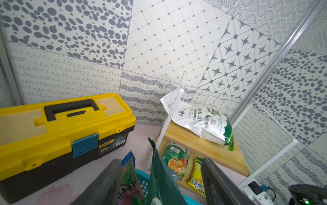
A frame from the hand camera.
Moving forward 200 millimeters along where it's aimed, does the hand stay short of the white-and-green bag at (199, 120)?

Yes.

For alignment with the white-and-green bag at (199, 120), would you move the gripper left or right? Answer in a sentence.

To line up with the white-and-green bag at (199, 120), the gripper must shift right.

